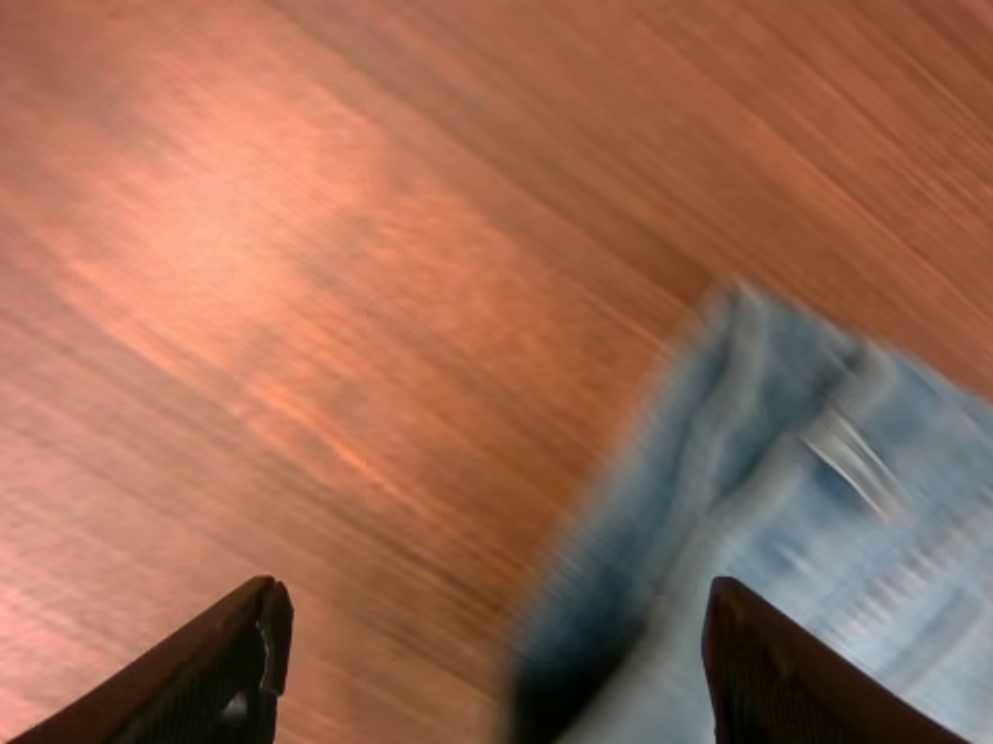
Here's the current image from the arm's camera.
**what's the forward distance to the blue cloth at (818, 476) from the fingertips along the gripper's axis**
0.142 metres

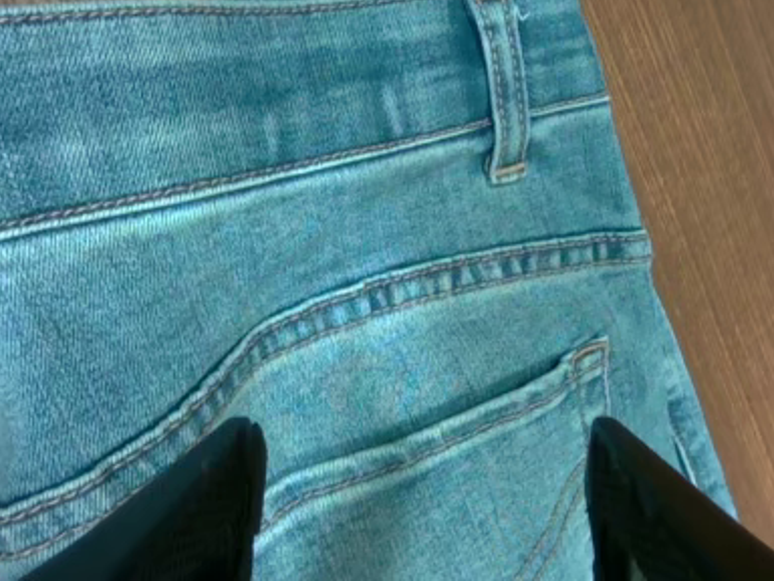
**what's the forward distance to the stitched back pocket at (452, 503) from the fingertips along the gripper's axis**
0.073 metres

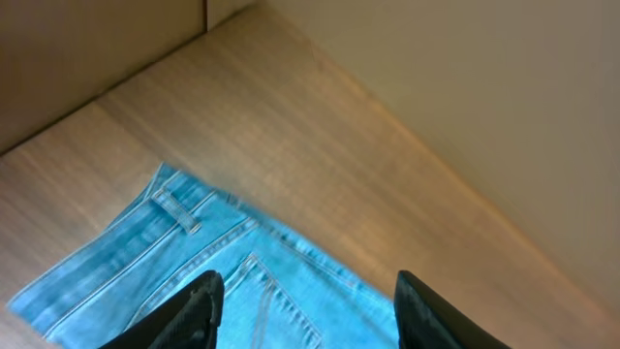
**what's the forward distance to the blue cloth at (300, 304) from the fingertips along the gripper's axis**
0.172 metres

